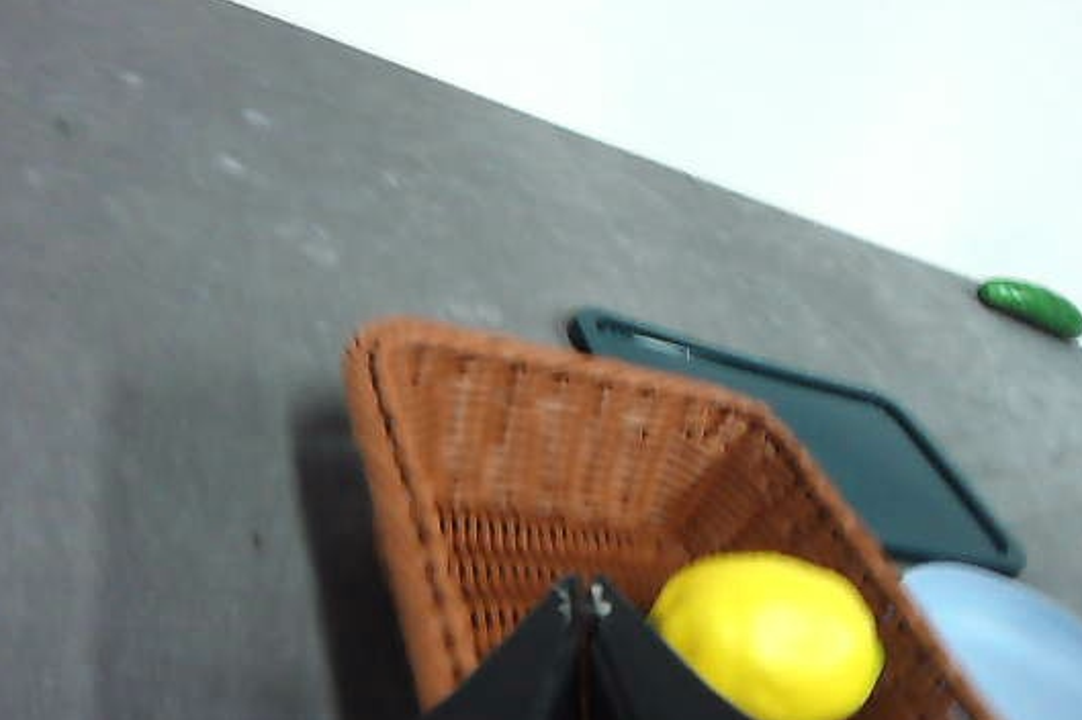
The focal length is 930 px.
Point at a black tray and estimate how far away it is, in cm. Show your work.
Location: (903, 485)
Edges: (669, 331), (1022, 565)
Apparent span = √((1022 − 669)² + (565 − 331)²) = 424 px
True span ≈ 24.6 cm
Distance = focal length × true span ÷ apparent span = 930 × 24.6 ÷ 424 = 54.0 cm
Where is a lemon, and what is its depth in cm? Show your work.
Location: (776, 628)
Edges: (704, 559), (856, 711)
Apparent span = √((856 − 704)² + (711 − 559)²) = 215 px
True span ≈ 6.4 cm
Distance = focal length × true span ÷ apparent span = 930 × 6.4 ÷ 215 = 27.7 cm
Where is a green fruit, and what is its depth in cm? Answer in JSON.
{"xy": [1015, 297], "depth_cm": 104.1}
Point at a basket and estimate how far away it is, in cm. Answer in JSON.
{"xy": [524, 465], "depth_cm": 34.9}
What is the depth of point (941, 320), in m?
0.92
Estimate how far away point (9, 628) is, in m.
0.23
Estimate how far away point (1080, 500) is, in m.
0.69
